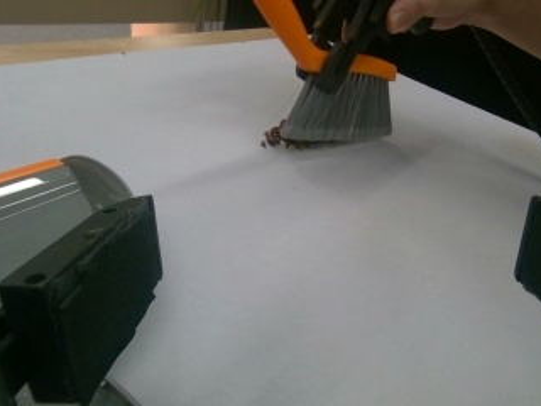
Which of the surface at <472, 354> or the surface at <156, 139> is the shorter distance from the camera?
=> the surface at <472, 354>
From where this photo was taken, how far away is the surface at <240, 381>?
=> approx. 0.167m
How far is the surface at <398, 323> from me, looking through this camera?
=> approx. 0.207m
